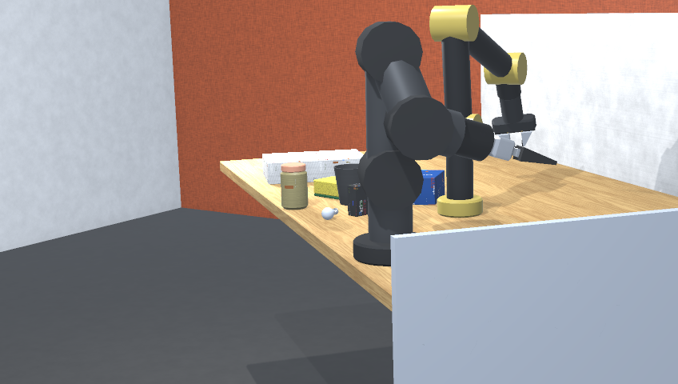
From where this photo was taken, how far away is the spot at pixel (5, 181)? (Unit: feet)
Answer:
Approximately 17.0 feet
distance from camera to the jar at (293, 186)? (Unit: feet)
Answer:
Approximately 7.5 feet
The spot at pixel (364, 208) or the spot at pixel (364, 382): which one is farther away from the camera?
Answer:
The spot at pixel (364, 382)
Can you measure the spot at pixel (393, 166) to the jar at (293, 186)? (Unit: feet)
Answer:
Approximately 1.9 feet
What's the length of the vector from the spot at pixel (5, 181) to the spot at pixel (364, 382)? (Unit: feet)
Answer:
Approximately 8.9 feet
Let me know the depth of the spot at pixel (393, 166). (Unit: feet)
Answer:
Approximately 5.7 feet
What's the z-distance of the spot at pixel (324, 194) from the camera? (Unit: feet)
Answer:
Approximately 8.0 feet
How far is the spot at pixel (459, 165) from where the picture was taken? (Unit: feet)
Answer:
Approximately 7.0 feet
